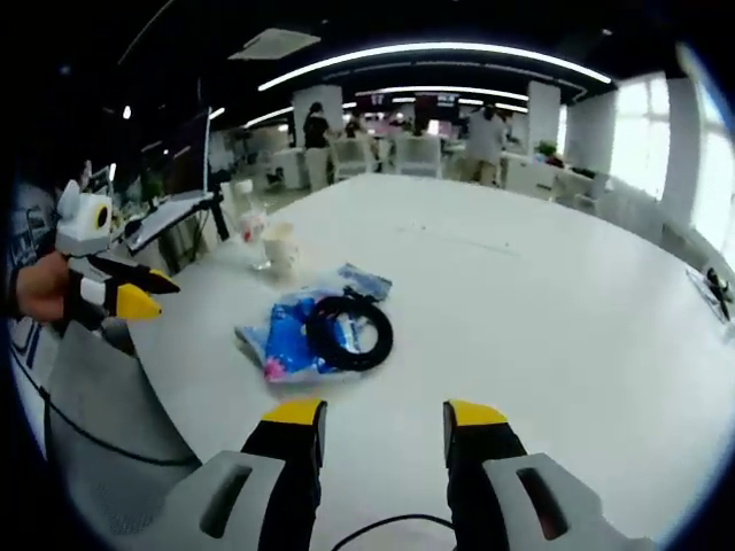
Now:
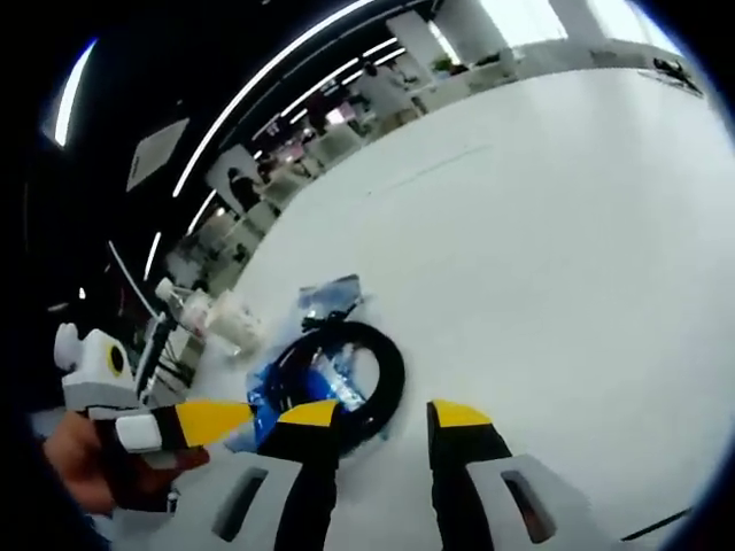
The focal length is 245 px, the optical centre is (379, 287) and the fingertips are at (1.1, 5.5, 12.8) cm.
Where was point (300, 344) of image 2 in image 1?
[338, 299]
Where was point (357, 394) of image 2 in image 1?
[357, 348]
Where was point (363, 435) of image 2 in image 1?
[351, 368]
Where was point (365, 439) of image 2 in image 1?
[351, 370]
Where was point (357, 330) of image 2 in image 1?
[376, 314]
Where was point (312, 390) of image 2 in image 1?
[330, 329]
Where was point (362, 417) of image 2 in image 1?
[353, 359]
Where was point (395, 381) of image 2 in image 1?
[385, 351]
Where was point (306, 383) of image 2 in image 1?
[330, 323]
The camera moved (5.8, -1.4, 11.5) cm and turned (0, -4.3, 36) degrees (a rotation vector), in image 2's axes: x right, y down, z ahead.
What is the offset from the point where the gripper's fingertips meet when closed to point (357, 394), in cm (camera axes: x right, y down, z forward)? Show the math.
Match in image 1: (357, 348)
Lens distortion: small
With the camera's turn undone = (357, 348) rotated by (0, 4.3, -36) degrees = (414, 344)
Parallax in x = 414 - 357 = 57 px
Pixels from centre = 414 - 379 = 35 px
Depth = (focal length × move right - pixels from centre × move ahead) / parallax = (245 × 5.8 - 35 × 11.5) / 57 = (1421 - 402.5) / 57 = 1018.5 / 57 = 17.9 cm
Right of the camera ≈ -1.7 cm
Down from the camera ≈ 8.4 cm
From the fingertips = (right, down, depth) - fingertips = (-1.7, 8.4, 17.9) - (1.1, 5.5, 12.8) = (-2.8, 2.9, 5.1) cm
Would the fingertips close on that exact spot? no
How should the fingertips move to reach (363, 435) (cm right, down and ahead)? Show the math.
Match in image 1: (351, 368)
Lens distortion: too large to triangulate
Depth ≈ 13.5 cm
Right of the camera ≈ -1.0 cm
Down from the camera ≈ 9.4 cm
From the fingertips = (right, down, depth) - fingertips = (-1.0, 9.4, 13.5) - (1.1, 5.5, 12.8) = (-2.1, 3.9, 0.7) cm
Would the fingertips close on that exact spot? no
